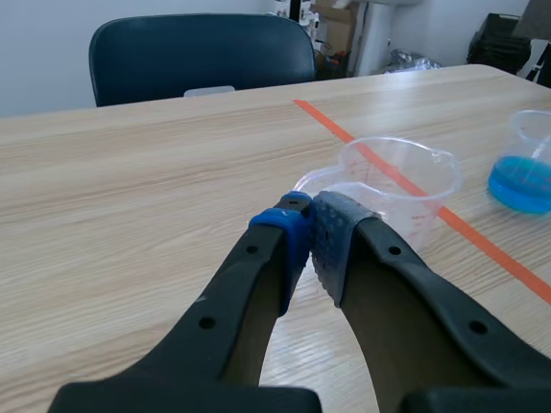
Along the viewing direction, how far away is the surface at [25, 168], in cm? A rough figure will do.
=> 41 cm.
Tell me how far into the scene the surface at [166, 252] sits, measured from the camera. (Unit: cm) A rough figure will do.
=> It's about 33 cm away.
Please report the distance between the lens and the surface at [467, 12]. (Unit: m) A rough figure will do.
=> It's about 2.34 m away.
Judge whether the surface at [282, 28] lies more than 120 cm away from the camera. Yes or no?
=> No
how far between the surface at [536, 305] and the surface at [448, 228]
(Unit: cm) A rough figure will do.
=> Roughly 10 cm.
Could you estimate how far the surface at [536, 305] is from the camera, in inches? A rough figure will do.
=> 12 in, roughly.
